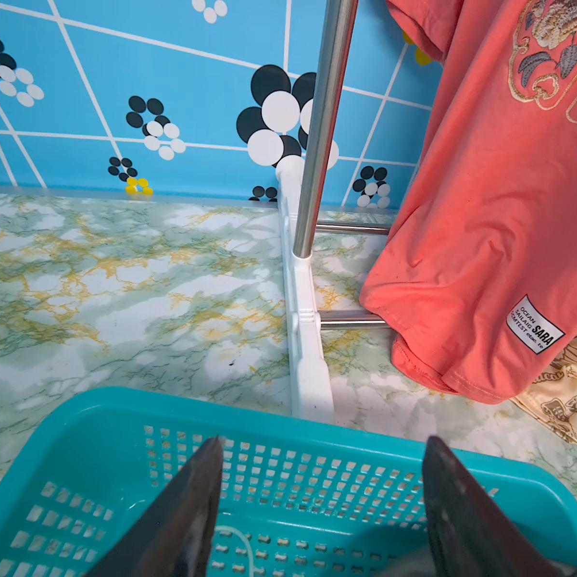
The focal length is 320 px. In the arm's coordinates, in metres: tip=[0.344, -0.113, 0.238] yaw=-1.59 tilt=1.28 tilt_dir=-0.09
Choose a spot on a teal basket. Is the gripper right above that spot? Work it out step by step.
Teal basket: pixel (321, 487)
Going straight down, the gripper lands at: (254, 560)
Error right in the image ≈ 0.041 m
Error up in the image ≈ 0.034 m
Image right, in the arm's axes = (cos(yaw), sin(yaw)) = (cos(-1.59), sin(-1.59)) = (-0.019, -1.000)
Image up, in the arm's axes = (-sin(yaw), cos(yaw)) = (1.000, -0.019)
Move = error right * image right + error up * image up = 0.041 * (-0.019, -1.000) + 0.034 * (1.000, -0.019) = (0.033, -0.042) m
New position = tip + move = (0.344, -0.113) + (0.033, -0.042) = (0.377, -0.155) m
Length of the move = sqrt(0.033^2 + (-0.042)^2) = 0.053 m
Lined up (within 0.02 m)? 0.053 >= 0.02, so no
